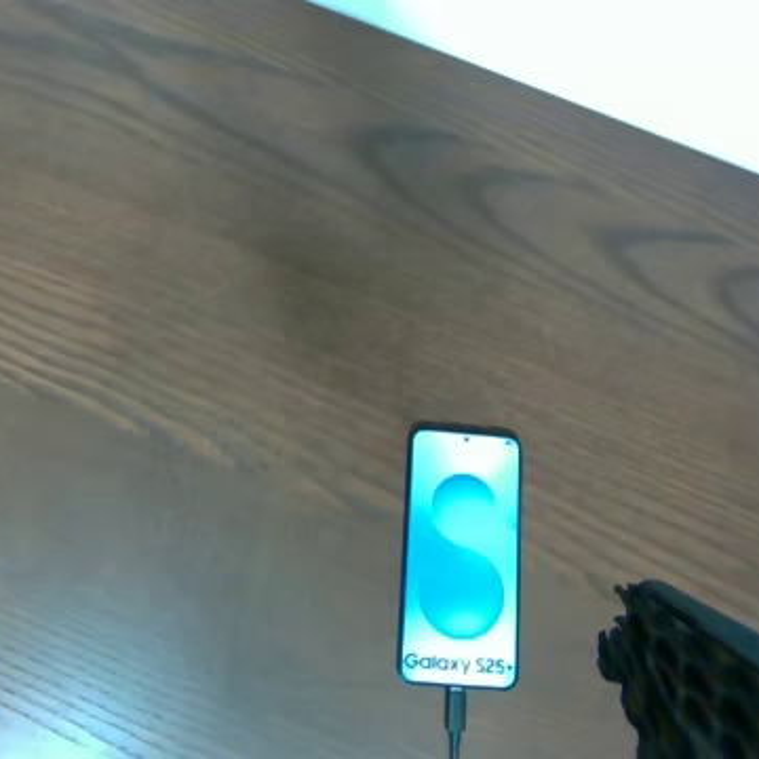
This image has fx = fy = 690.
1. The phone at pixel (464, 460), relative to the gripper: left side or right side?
right
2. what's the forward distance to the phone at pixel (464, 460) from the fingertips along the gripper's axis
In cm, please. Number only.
30.8
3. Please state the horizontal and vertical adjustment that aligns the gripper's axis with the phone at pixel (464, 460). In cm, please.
right by 11.4; down by 17.1
